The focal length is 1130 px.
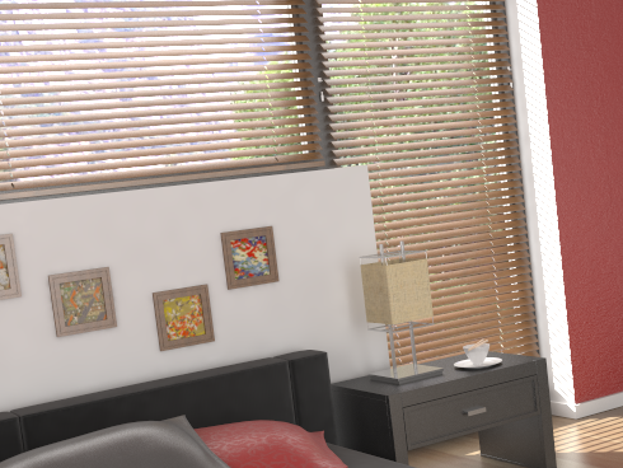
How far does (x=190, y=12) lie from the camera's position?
422 centimetres

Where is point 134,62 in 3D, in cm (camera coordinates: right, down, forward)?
(-63, -61, 411)

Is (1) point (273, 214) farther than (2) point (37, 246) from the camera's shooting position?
Yes

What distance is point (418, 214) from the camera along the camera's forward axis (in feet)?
15.4

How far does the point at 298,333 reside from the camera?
4.09 meters

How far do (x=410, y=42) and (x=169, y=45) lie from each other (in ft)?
3.51

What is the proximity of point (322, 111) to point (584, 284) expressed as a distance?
1.41m

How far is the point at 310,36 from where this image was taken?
4.50 meters

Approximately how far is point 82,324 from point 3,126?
28.8 inches

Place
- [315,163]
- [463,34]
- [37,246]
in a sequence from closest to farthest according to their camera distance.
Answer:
[37,246] → [315,163] → [463,34]

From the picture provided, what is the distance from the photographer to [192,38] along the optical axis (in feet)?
14.1

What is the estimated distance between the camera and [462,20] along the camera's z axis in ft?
16.1

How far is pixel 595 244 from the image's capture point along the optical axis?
495cm

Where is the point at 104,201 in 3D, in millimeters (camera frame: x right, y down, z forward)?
(-675, -104, 3752)

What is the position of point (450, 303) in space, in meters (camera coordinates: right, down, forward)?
(0.59, 0.29, 4.76)

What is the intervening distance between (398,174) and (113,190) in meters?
1.20

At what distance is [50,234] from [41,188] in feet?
1.16

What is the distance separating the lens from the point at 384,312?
3976mm

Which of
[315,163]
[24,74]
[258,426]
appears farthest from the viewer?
[315,163]

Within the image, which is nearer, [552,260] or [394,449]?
[394,449]

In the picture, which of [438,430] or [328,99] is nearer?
[438,430]

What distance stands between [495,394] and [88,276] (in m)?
1.47

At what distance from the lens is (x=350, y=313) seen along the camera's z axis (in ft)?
13.8
